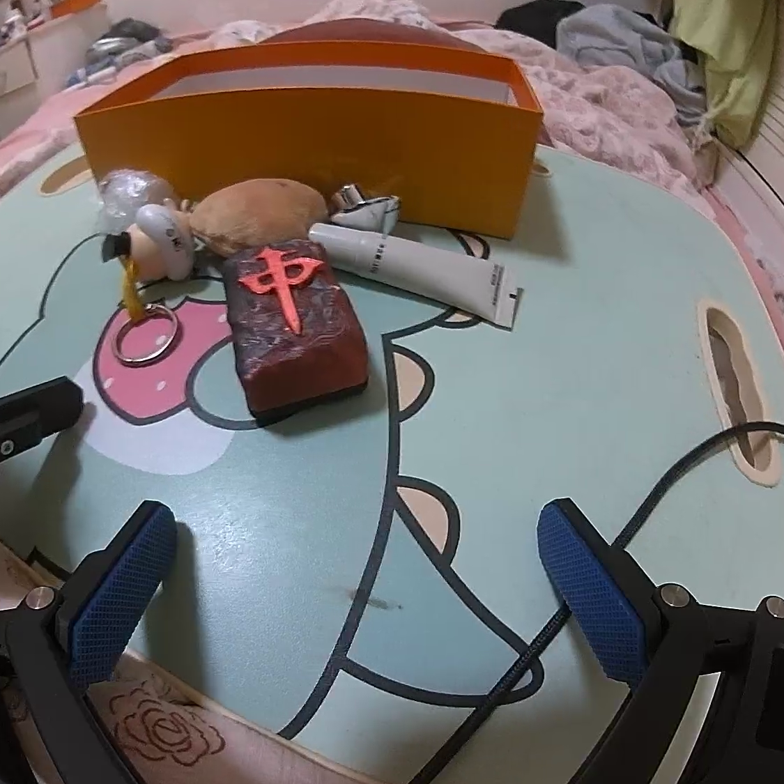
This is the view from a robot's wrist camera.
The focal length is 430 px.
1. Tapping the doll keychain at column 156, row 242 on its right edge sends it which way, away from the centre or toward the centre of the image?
away from the centre
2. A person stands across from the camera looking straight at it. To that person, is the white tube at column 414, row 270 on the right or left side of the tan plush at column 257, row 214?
left
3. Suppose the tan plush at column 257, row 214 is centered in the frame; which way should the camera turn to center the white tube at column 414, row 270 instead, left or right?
right
